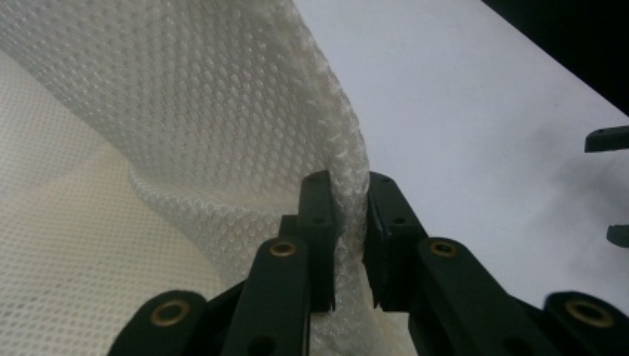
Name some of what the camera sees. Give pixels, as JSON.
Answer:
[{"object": "cloth", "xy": [223, 111]}]

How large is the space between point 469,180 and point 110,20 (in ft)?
0.96

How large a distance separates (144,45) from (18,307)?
0.565 feet

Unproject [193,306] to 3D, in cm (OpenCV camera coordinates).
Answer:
(-2.2, 2.3, 5.8)

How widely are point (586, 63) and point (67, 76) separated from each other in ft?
1.89

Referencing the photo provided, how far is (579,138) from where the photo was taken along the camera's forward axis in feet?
1.16

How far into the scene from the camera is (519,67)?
0.40 m

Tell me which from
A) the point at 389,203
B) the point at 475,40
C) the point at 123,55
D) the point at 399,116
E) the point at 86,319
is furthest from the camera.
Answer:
the point at 475,40

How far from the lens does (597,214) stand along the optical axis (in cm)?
30.7

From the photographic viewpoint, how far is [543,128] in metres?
0.35

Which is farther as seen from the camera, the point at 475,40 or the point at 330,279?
the point at 475,40

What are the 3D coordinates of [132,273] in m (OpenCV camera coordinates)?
(-0.116, 0.061, 0.204)

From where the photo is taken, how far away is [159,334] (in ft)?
0.17

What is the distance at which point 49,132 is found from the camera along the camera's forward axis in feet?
0.77

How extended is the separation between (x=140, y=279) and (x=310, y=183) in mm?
162

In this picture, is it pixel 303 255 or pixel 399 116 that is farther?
pixel 399 116

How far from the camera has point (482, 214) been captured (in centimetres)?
28.5

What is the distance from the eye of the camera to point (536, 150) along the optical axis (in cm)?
33.5
